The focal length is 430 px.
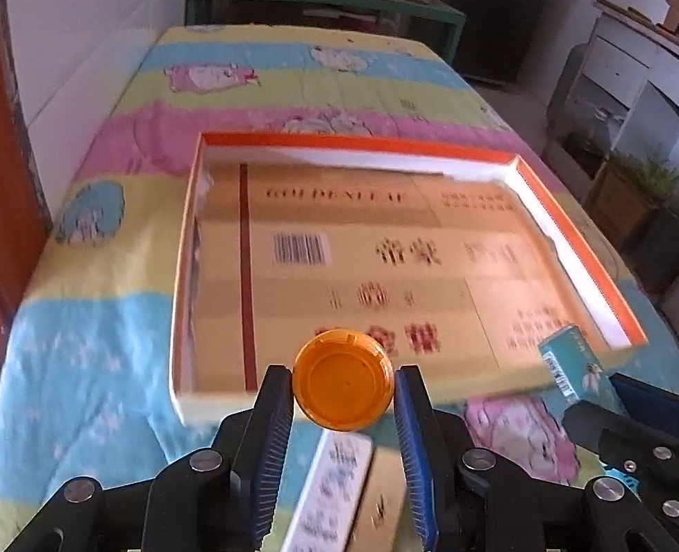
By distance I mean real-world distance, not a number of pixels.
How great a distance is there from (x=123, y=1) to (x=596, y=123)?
165.7cm

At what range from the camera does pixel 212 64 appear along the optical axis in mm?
510

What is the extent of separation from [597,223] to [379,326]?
145.7 centimetres

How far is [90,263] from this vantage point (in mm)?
250

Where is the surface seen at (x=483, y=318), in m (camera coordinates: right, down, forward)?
(0.096, 0.028, 0.274)

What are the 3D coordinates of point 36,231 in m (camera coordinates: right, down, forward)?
(-0.217, -0.030, 0.251)

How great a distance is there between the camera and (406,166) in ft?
1.232

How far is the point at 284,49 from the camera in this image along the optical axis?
1.905 ft

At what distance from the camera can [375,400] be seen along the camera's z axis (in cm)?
12.3

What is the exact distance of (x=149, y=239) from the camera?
0.272m

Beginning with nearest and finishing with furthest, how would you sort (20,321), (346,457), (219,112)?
1. (346,457)
2. (20,321)
3. (219,112)

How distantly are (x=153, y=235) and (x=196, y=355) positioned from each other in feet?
0.337

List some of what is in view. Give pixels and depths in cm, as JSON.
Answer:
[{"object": "round orange plastic cap", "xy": [344, 381], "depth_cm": 12.4}, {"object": "shallow orange-rimmed cardboard tray", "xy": [575, 236], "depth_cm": 31.6}]

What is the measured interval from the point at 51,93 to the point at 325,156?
0.235 m

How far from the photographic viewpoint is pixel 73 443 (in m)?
0.173

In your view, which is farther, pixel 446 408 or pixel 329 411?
pixel 446 408

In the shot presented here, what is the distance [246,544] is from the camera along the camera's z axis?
6.6 cm

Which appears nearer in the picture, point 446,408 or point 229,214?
point 446,408
